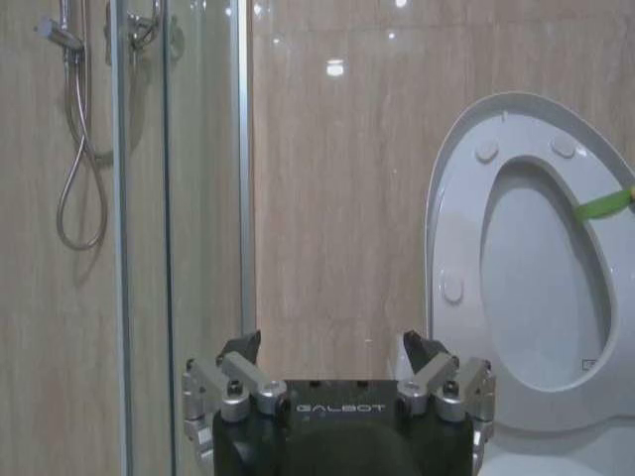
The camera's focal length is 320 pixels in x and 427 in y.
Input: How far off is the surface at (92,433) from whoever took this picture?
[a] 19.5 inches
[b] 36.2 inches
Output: [b] 36.2 inches
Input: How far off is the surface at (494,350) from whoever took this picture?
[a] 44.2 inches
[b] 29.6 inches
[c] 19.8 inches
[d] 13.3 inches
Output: [c] 19.8 inches
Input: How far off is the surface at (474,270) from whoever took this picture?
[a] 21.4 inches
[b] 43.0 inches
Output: [a] 21.4 inches
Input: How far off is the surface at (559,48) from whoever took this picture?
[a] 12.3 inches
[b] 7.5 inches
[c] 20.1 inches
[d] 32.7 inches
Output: [d] 32.7 inches
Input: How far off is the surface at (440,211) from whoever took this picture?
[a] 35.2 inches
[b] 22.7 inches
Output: [b] 22.7 inches
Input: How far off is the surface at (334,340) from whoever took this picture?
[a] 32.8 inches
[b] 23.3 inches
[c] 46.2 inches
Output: [a] 32.8 inches
